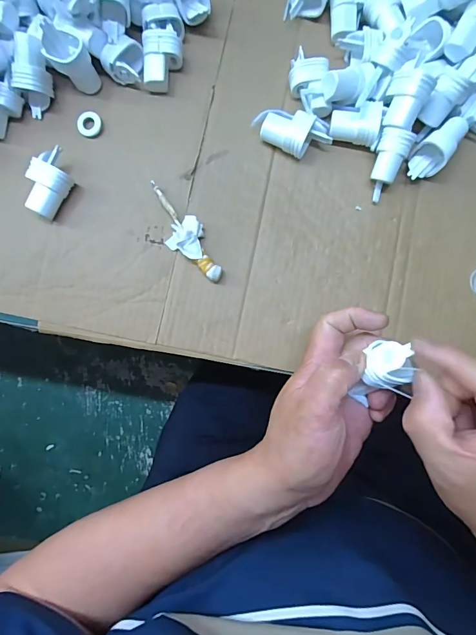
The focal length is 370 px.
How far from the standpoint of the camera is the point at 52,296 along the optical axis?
339 millimetres

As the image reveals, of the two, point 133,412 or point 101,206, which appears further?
point 133,412

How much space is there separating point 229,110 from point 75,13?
14.8 centimetres

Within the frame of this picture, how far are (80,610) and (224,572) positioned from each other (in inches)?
4.25

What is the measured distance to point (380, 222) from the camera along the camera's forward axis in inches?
13.93

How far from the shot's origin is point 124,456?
1.038 meters

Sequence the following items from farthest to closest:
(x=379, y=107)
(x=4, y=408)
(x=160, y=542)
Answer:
(x=4, y=408), (x=379, y=107), (x=160, y=542)

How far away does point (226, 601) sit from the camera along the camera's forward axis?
27.0 cm

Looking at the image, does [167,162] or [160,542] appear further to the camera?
[167,162]

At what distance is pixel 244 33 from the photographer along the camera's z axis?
1.199 ft

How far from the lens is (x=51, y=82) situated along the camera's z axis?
13.74 inches

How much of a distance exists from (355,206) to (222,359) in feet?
0.630

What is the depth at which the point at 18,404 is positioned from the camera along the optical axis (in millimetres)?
1043

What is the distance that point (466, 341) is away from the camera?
1.125ft

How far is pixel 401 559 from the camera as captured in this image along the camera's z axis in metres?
0.321

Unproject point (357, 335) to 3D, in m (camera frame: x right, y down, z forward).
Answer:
(0.096, 0.014, 0.297)

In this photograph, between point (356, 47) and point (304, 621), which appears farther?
point (356, 47)

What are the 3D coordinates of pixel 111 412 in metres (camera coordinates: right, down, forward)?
(-0.355, 0.268, 1.048)

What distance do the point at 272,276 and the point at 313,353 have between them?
0.325 feet

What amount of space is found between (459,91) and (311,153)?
0.131 m

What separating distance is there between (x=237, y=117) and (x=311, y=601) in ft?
1.345

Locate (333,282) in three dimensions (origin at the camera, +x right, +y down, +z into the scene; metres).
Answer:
(0.089, -0.033, 0.347)

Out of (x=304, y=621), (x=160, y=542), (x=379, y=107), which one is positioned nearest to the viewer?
(x=304, y=621)
